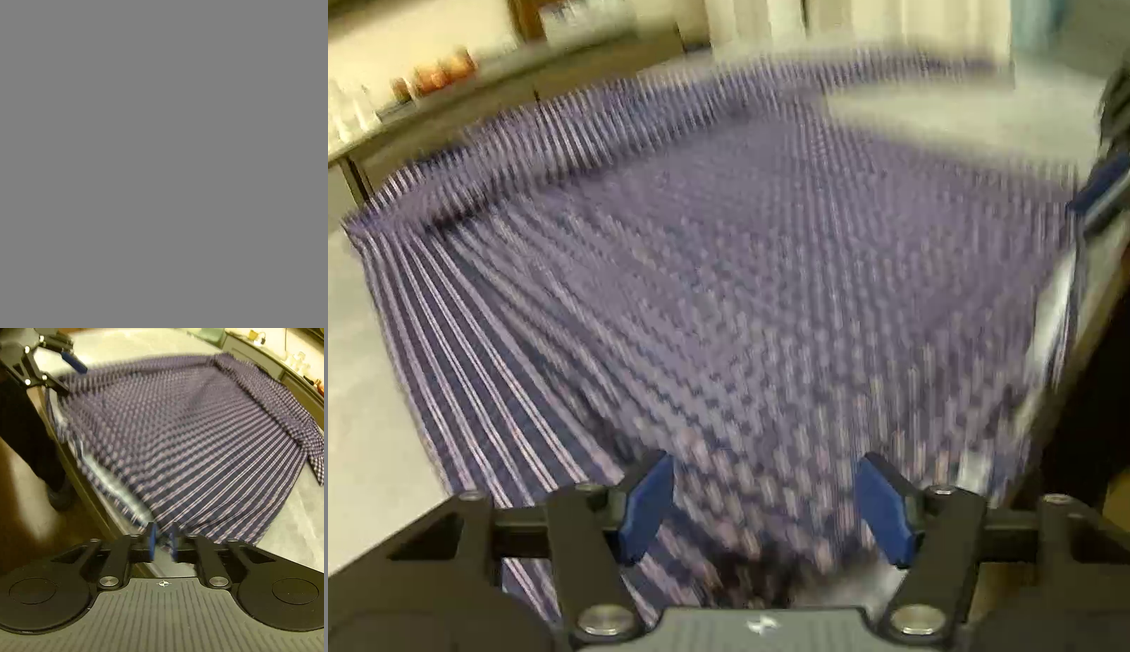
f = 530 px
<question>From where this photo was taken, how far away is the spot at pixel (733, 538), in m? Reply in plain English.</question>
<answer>That's 0.182m.</answer>
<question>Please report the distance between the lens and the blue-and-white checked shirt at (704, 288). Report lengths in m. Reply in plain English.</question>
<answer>About 0.297m from the camera.</answer>
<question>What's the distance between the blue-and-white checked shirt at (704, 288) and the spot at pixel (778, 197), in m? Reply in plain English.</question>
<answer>Roughly 0.114m in a straight line.</answer>
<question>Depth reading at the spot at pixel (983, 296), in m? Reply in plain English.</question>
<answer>It's about 0.261m away.</answer>
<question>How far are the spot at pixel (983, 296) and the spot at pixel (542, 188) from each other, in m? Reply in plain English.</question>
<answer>Just about 0.376m.</answer>
